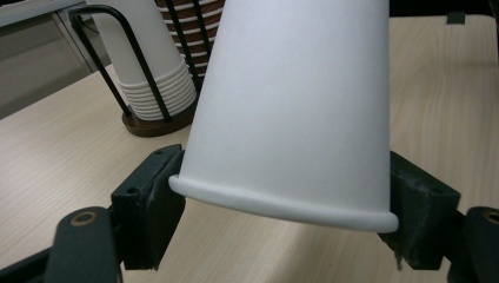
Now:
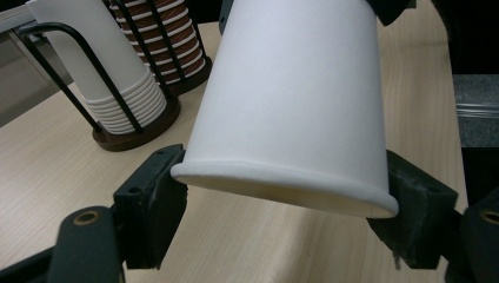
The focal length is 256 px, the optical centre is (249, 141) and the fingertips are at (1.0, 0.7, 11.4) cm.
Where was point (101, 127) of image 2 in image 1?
[131, 112]
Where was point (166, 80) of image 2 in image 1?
[198, 73]
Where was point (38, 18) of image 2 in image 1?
[88, 0]
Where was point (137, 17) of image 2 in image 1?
[179, 7]
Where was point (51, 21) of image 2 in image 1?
[100, 4]
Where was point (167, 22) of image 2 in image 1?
[207, 16]
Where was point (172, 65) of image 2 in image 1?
[206, 58]
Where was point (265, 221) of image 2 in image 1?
[287, 224]
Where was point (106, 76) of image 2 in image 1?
[144, 61]
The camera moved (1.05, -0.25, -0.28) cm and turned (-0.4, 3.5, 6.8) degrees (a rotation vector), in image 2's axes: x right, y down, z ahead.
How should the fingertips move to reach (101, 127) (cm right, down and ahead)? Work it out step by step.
In image 1: (131, 112)
Lens distortion: small
Corrected for the turn = (131, 112) rotated by (0.4, -3.5, -6.8) degrees = (109, 125)
Disparity in x = 109 - 101 = 8 px, too small to triangulate
Estimated depth ≈ 29.8 cm
Right of the camera = (x - centre x) · depth / focal length = (101 - 249) · 29.8 / 256 = -17.2 cm
Down from the camera = (y - centre y) · depth / focal length = (127 - 141) · 29.8 / 256 = -1.6 cm
From the fingertips = (right, down, depth) - fingertips = (-17.2, -1.6, 29.8) - (1.0, 0.7, 11.4) = (-18.2, -2.3, 18.4) cm
Between the fingers? no
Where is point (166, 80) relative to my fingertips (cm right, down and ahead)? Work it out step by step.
In image 1: (198, 73)
Lens distortion: small
Corrected for the turn = (198, 73) rotated by (0.4, -3.5, -6.8) degrees = (173, 78)
Disparity in x = 173 - 166 = 7 px, too small to triangulate
Estimated depth ≈ 33.7 cm
Right of the camera = (x - centre x) · depth / focal length = (166 - 249) · 33.7 / 256 = -10.9 cm
Down from the camera = (y - centre y) · depth / focal length = (80 - 141) · 33.7 / 256 = -8.0 cm
From the fingertips = (right, down, depth) - fingertips = (-10.9, -8.0, 33.7) - (1.0, 0.7, 11.4) = (-11.9, -8.7, 22.3) cm
Between the fingers? no
